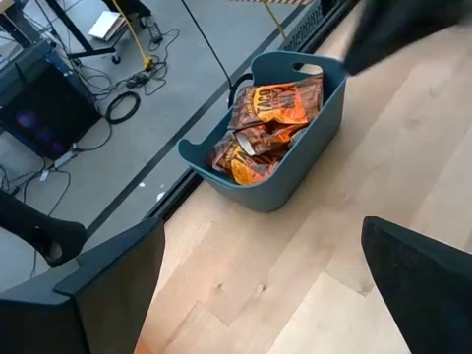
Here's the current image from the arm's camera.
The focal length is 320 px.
<question>From the wrist camera, does the blue bin at (264, 196) show up left or right of the gripper? Use a full sentence.</question>
<answer>Relative to the gripper, the blue bin at (264, 196) is on the right.</answer>
<question>how far forward along the gripper's axis is the blue bin at (264, 196) relative to the finger tips
A rough figure will do. Use a full sentence.</question>
<answer>Projected onto the approach axis, the distance from the fingertips to the blue bin at (264, 196) comes to 9 inches.</answer>
